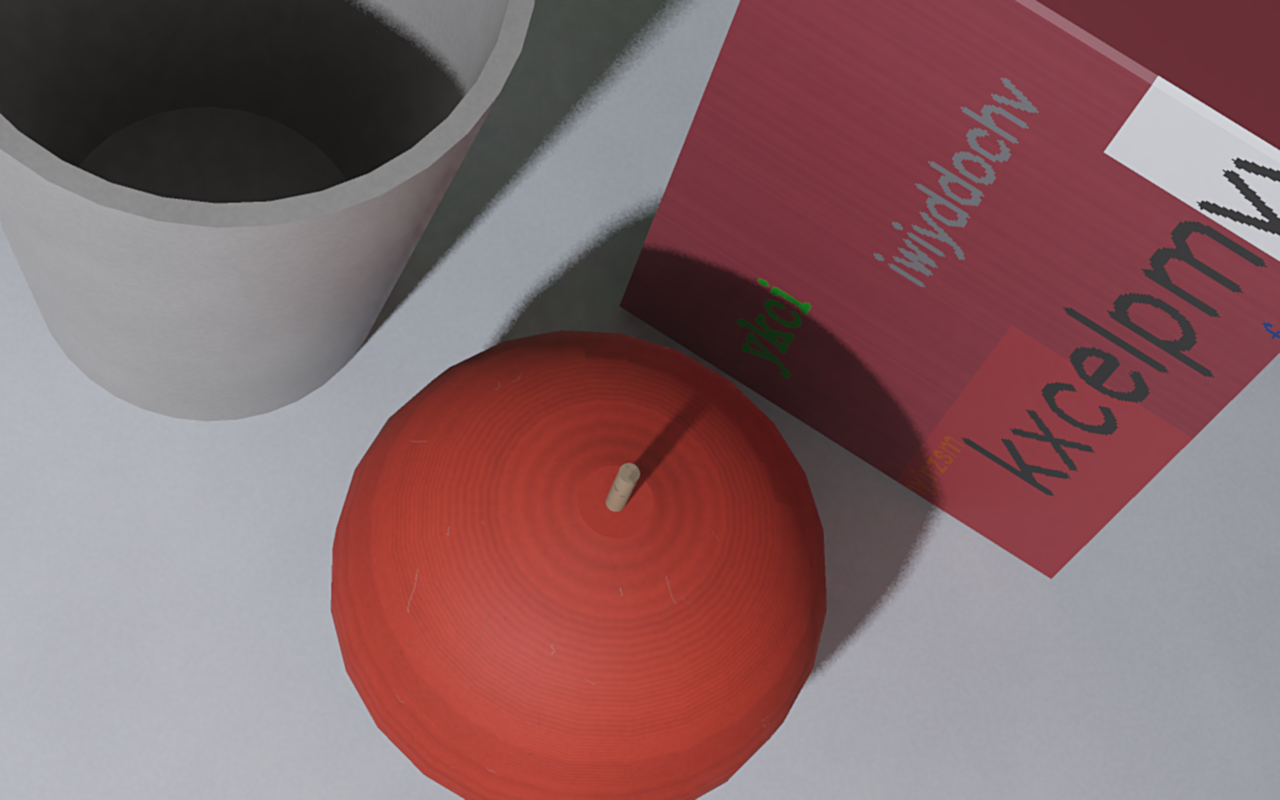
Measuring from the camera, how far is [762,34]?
0.314 m

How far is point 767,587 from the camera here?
32.3 centimetres

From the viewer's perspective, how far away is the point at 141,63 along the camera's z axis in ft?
1.234

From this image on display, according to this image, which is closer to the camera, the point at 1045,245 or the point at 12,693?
the point at 1045,245

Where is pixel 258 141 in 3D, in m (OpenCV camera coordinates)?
(-0.057, -0.039, 0.389)

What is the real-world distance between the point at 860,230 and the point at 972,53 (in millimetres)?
48

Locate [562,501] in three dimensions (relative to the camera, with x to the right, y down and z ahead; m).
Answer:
(-0.009, 0.012, 0.316)

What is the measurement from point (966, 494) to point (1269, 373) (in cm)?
6.1

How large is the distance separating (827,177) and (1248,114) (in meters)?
0.066

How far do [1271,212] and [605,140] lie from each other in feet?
0.459

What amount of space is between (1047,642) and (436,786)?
93 millimetres

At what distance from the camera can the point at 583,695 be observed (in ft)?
1.032

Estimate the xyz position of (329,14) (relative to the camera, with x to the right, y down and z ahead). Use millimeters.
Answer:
(-43, -54, 365)

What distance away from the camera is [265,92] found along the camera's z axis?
0.386m

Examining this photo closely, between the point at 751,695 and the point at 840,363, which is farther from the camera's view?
the point at 840,363

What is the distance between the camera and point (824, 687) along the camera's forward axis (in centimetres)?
37.7

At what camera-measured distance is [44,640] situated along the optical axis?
0.360 m

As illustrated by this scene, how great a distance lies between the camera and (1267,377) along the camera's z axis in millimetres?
408

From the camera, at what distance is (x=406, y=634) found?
1.050 feet

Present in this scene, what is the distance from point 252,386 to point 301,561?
2.7cm

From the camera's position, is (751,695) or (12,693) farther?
(12,693)
